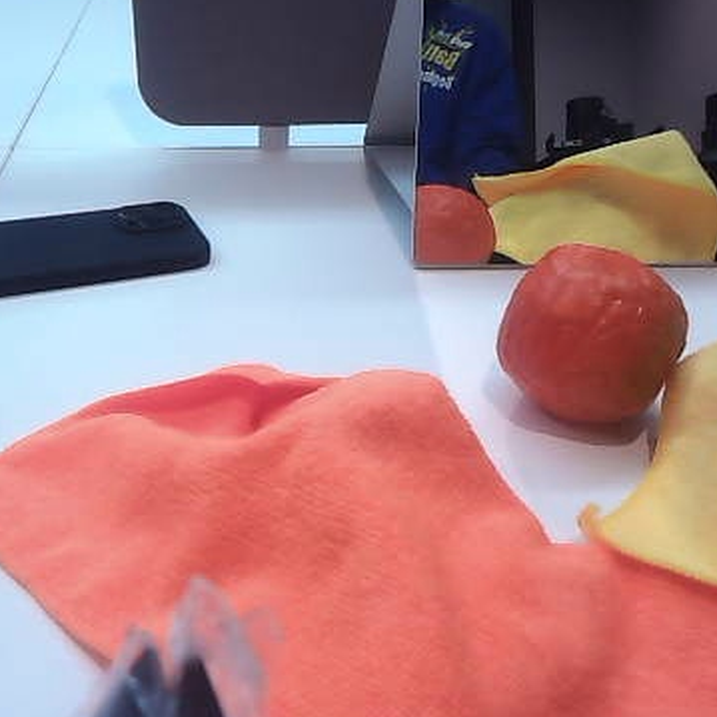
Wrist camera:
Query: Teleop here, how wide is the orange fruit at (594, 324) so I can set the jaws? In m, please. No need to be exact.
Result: About 0.07 m
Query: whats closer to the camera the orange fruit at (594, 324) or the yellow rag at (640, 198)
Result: The orange fruit
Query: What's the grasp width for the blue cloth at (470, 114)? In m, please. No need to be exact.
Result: About 0.05 m
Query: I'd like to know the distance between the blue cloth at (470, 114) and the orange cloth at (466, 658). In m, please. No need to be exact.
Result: About 0.34 m
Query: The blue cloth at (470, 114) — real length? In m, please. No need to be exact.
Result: About 0.09 m
